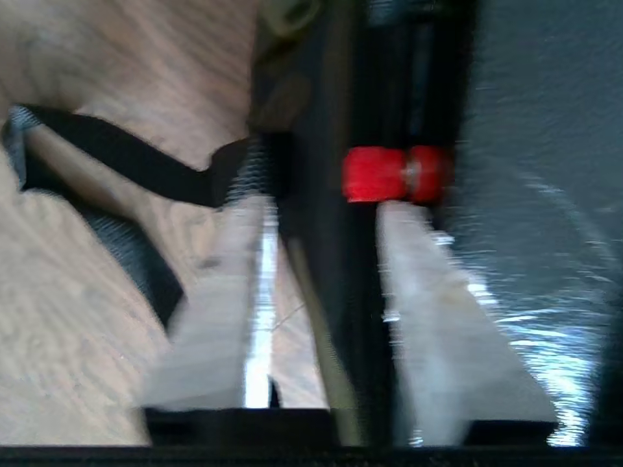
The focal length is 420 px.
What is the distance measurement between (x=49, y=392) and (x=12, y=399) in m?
0.04

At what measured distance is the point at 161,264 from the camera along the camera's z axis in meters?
0.31

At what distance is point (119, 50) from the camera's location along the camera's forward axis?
24.7 centimetres

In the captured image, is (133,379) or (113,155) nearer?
(113,155)

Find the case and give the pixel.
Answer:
(357, 272)

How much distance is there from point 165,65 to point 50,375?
11.59 inches

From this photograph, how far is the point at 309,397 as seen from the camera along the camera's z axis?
0.38 meters

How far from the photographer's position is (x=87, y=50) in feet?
0.81

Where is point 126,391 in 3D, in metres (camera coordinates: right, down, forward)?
(-0.171, 0.145, 0.375)

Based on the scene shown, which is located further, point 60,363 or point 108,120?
point 60,363

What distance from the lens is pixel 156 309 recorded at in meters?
0.32

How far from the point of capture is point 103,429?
0.40 metres

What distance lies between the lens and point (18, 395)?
1.218 ft

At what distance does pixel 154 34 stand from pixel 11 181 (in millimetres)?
147

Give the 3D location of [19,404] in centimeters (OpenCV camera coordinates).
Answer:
(-27.5, 16.1, 37.6)

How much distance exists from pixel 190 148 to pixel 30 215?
0.431 feet

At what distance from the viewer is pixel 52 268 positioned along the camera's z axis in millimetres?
312
